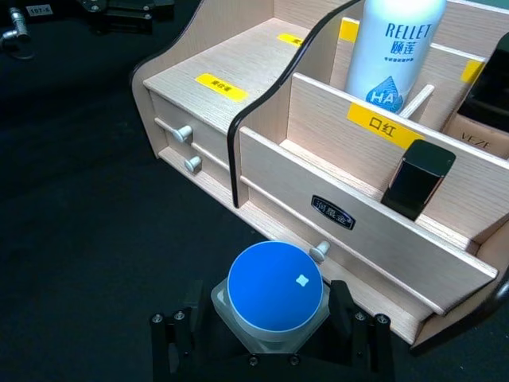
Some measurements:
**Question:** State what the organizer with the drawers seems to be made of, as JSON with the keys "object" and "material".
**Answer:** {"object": "organizer", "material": "wood"}

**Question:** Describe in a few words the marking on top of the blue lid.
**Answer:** A small, light-coloured cross-like shape

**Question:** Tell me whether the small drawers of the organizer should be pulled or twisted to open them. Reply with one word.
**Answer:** Pulled

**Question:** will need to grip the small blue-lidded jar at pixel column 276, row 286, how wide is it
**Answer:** 6.0cm.

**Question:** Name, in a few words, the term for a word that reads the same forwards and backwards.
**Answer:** A palindrome

